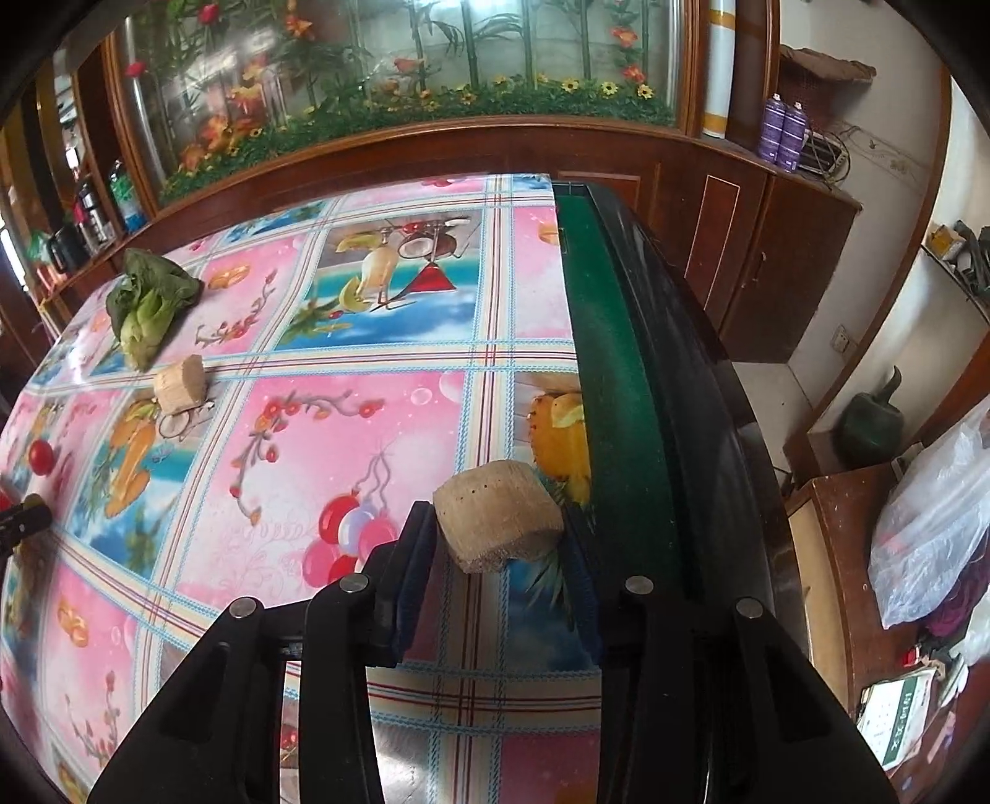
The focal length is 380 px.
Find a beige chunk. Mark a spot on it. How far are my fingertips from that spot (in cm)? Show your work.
Where the fingertips would meet: at (495, 517), depth ≈ 12.9 cm
Beige chunk: at (496, 514), depth ≈ 10.3 cm
Forward = object depth - fingertip depth = 10.3 - 12.9 = -2.6 cm
Right of the fingertips ≈ 0.0 cm
Down from the fingertips ≈ -0.8 cm
Straight-line distance = √(forward² + right² + down²) = √((-2.6)² + 0.0² + (-0.8)²) = 2.7 cm
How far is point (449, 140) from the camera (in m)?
0.775
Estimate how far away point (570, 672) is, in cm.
9.5
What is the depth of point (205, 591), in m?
0.110
